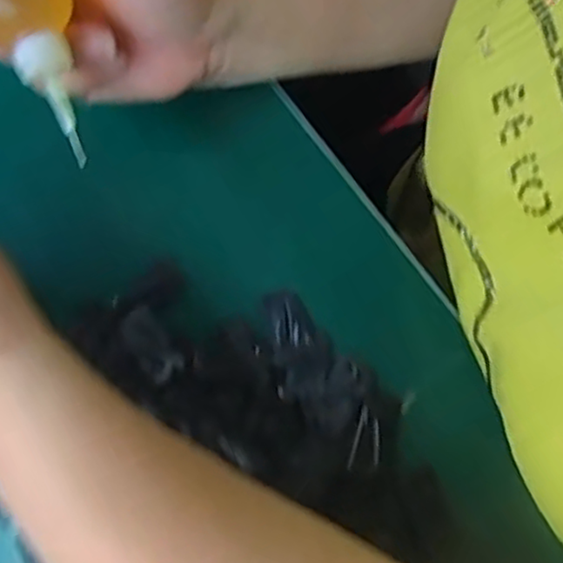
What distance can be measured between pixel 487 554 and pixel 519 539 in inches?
0.54

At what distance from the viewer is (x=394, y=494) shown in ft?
0.96

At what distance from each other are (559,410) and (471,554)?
0.350ft

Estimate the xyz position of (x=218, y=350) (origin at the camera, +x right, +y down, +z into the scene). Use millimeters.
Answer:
(-28, 30, 306)

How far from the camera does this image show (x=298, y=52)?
0.32m

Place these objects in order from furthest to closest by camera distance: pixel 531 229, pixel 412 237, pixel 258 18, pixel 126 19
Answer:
pixel 412 237 > pixel 258 18 > pixel 126 19 > pixel 531 229

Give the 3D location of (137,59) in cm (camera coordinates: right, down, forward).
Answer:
(-6.2, -9.4, 29.0)

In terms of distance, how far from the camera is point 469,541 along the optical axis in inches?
11.34

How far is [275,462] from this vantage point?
29.2 cm

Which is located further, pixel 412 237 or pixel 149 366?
pixel 412 237

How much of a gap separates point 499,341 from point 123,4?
187 mm

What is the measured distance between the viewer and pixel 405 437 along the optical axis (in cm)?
29.9

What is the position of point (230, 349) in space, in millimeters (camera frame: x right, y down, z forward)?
(-23, 29, 306)

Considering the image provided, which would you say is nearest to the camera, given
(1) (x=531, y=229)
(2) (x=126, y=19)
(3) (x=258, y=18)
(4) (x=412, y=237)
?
(1) (x=531, y=229)

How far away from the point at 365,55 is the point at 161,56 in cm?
11.2

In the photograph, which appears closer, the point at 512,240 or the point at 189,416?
the point at 512,240

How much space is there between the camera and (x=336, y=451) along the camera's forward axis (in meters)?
0.29

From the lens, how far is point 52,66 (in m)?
0.25

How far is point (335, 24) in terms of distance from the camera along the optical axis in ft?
1.06

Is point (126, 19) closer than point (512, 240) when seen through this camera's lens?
No

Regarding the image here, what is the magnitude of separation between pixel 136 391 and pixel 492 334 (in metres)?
0.15

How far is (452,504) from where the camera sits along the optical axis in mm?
292

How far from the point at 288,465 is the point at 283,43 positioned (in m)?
0.19
